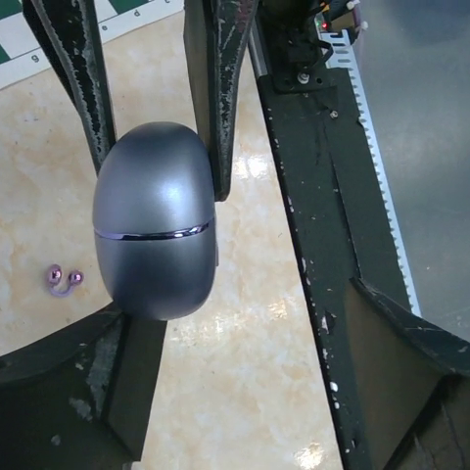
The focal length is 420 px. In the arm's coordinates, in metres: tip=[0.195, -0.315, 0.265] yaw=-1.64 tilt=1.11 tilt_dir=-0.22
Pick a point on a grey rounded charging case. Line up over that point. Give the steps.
Grey rounded charging case: pixel (156, 193)
Going straight down, the gripper lands at: (174, 312)
Gap right in the picture: about -0.038 m
Gap up in the picture: about 0.014 m
Picture right, in the arm's axes = (cos(yaw), sin(yaw)) = (cos(-1.64), sin(-1.64)) = (-0.069, -0.998)
Picture up, in the arm's axes = (-sin(yaw), cos(yaw)) = (0.998, -0.069)
Move = gap right * picture right + gap up * picture up = -0.038 * (-0.069, -0.998) + 0.014 * (0.998, -0.069) = (0.017, 0.037) m
Goal = tip + move = (0.195, -0.315) + (0.017, 0.037) = (0.212, -0.278) m
Length of the move = sqrt(0.017^2 + 0.037^2) = 0.041 m
Already lined up (within 0.02 m)? 0.041 >= 0.02, so no
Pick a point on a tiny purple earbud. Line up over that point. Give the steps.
Tiny purple earbud: pixel (55, 271)
Going straight down, the gripper lands at: (174, 312)
Gap right in the picture: about -0.101 m
Gap up in the picture: about 0.032 m
Picture right, in the arm's axes = (cos(yaw), sin(yaw)) = (cos(-1.64), sin(-1.64)) = (-0.069, -0.998)
Picture up, in the arm's axes = (-sin(yaw), cos(yaw)) = (0.998, -0.069)
Move = gap right * picture right + gap up * picture up = -0.101 * (-0.069, -0.998) + 0.032 * (0.998, -0.069) = (0.039, 0.099) m
Goal = tip + move = (0.195, -0.315) + (0.039, 0.099) = (0.234, -0.216) m
Length of the move = sqrt(0.039^2 + 0.099^2) = 0.106 m
Already lined up (within 0.02 m)? 0.106 >= 0.02, so no
